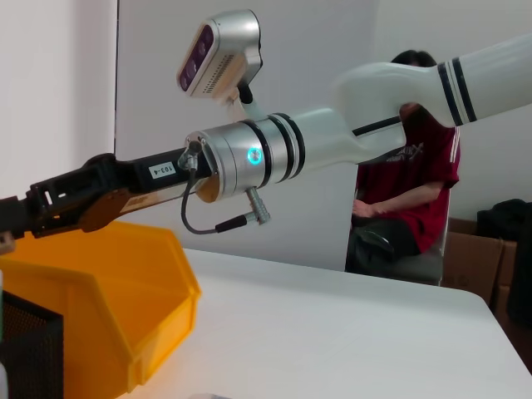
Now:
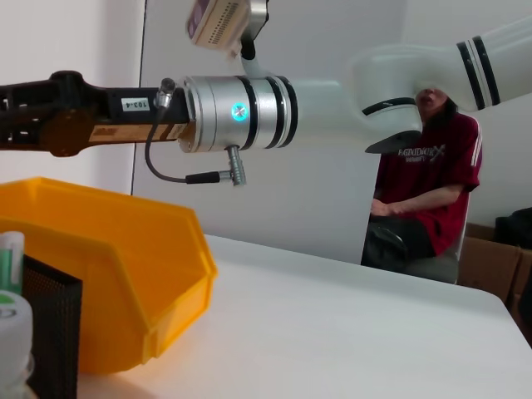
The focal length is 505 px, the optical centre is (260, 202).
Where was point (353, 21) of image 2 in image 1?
[324, 31]
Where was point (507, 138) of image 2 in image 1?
[484, 133]
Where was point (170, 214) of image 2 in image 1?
[151, 237]
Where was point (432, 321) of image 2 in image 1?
[418, 325]
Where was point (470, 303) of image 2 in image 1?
[454, 305]
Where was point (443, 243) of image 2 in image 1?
[427, 241]
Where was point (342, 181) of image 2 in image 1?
[322, 190]
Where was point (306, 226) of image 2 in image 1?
[289, 236]
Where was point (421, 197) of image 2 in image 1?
[402, 196]
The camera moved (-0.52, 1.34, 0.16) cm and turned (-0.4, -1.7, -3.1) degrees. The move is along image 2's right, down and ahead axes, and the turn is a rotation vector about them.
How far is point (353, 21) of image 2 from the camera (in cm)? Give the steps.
Same point in image 1: (324, 31)
Lens distortion: small
Corrected for the turn = (324, 31) rotated by (0.4, 1.7, 3.1) degrees = (349, 30)
Disparity in y = 30 - 21 = 9 px, too small to triangulate
Estimated depth: about 73.7 cm
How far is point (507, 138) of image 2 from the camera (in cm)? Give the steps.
Same point in image 1: (484, 133)
Lens distortion: small
Corrected for the turn = (484, 133) rotated by (0.4, 1.7, 3.1) degrees = (506, 141)
Disparity in y = 141 - 138 = 3 px, too small to triangulate
Estimated depth: about 266.2 cm
